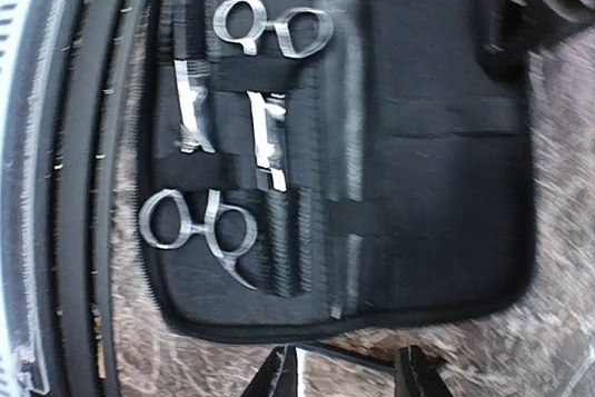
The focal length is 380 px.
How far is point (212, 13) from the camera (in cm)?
17.8
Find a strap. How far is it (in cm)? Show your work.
Location: (473, 116)
Edge pixels: (450, 101), (451, 133)
Size in pixels = √((451 - 450)² + (133 - 101)²) = 32 px
Actual size ≈ 1.7 cm
Depth = focal length × actual size / size in pixels = 380 × 1.7 / 32 = 20.2 cm
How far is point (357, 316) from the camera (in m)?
0.193
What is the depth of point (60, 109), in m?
0.176
